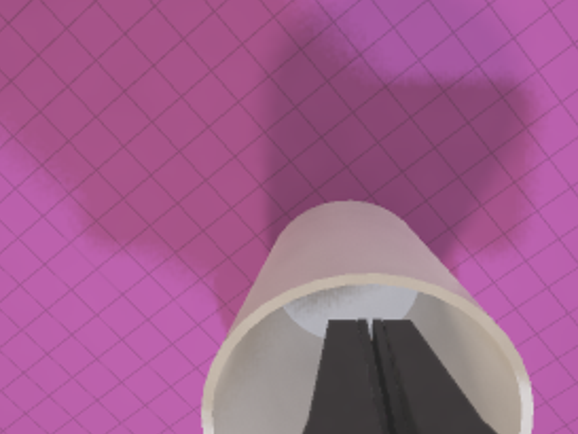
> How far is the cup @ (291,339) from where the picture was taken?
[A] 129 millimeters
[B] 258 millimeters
B
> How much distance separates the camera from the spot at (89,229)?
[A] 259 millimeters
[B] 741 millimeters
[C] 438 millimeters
A
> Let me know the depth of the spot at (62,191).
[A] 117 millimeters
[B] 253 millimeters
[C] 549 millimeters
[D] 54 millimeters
B
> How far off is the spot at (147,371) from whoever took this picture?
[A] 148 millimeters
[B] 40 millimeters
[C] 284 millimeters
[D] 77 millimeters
C
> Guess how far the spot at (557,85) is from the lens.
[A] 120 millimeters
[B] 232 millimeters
B
